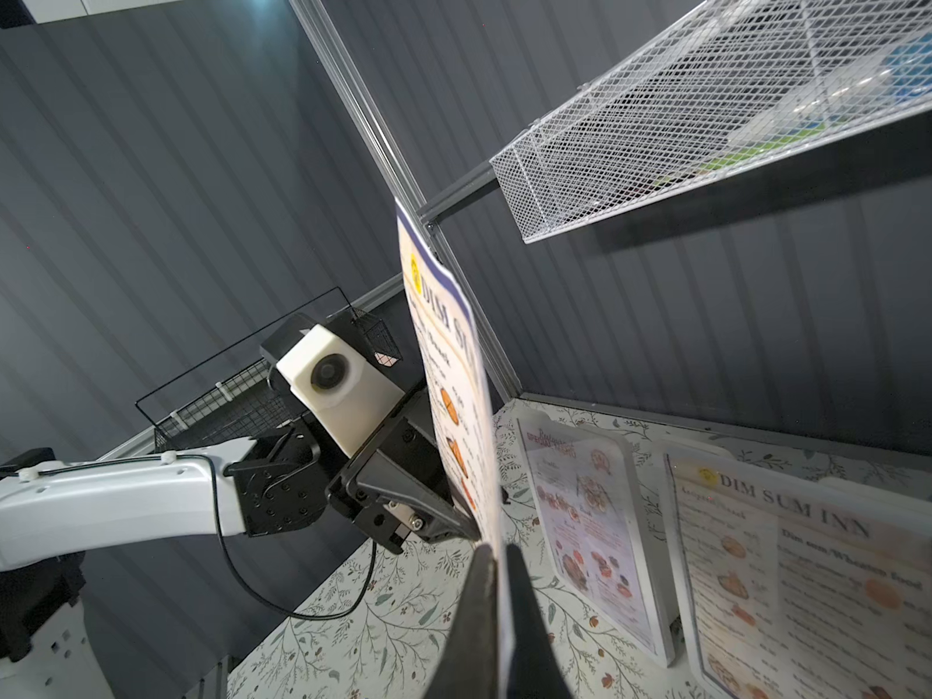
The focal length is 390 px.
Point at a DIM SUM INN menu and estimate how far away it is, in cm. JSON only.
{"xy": [580, 462], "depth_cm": 37.5}
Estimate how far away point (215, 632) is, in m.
0.67
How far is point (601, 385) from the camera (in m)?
0.78
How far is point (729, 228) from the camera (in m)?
0.46
